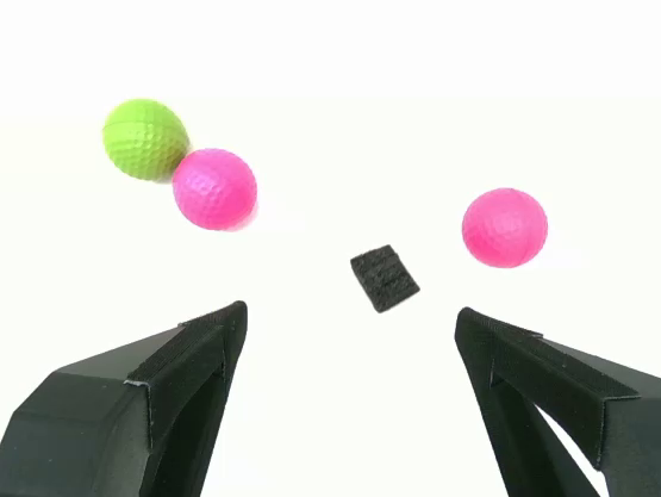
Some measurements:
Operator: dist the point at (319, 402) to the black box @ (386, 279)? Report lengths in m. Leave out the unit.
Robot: 0.073
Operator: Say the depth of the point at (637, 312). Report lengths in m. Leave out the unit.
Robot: 0.288
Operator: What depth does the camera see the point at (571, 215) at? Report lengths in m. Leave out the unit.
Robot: 0.289
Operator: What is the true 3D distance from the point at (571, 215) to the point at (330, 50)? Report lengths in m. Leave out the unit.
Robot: 0.161
